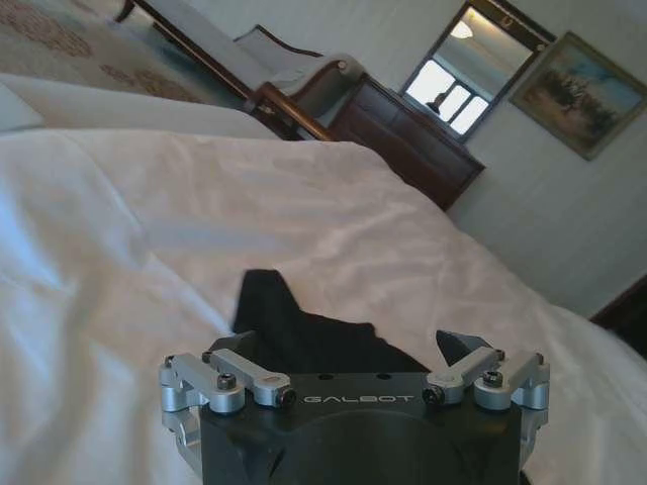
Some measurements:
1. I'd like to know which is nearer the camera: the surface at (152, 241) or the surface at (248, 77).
The surface at (152, 241)
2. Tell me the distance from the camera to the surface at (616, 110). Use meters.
About 2.99 m
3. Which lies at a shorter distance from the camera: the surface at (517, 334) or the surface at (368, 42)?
The surface at (517, 334)
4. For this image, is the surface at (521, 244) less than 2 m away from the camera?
Nope
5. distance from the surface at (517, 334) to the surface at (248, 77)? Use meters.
About 2.71 m
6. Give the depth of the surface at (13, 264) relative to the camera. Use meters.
About 0.26 m
